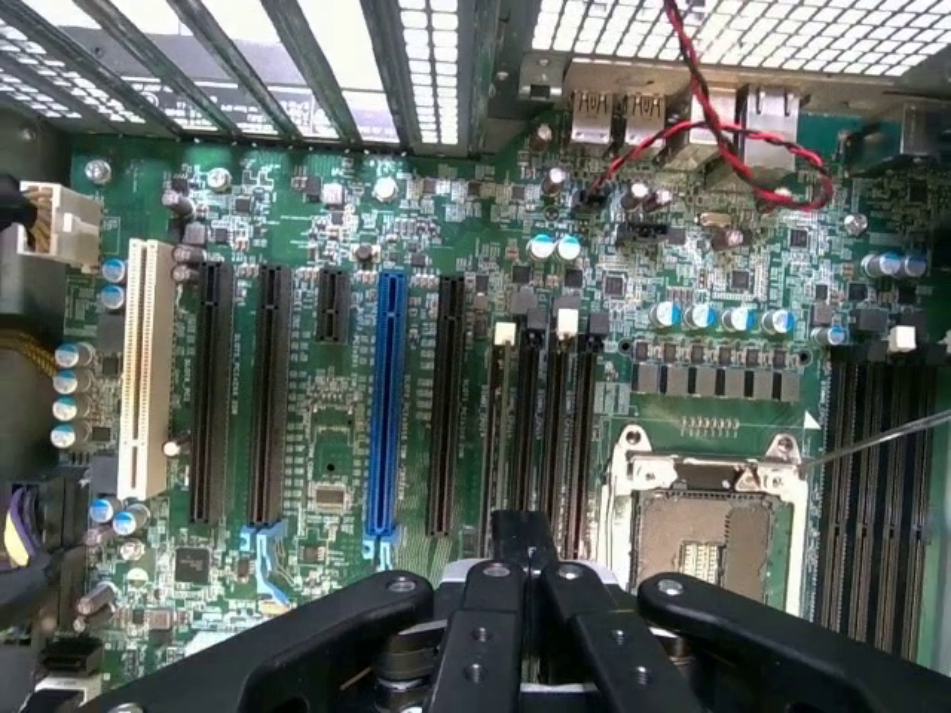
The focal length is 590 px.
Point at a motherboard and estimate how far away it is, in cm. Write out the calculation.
Pixel: (358, 352)
Opposite edges: (84, 412), (836, 375)
Size in the image = sqrt((836 - 84)**2 + (412 - 375)**2) = 753 px
True size ~ 26.9 cm
Distance from the camera = focal length * true size / size in the image = 590 * 26.9 / 753 = 21.1 cm
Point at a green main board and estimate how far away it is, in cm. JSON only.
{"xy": [464, 214], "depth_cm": 20.6}
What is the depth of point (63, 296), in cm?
20.1
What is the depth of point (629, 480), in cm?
20.7
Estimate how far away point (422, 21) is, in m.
0.12
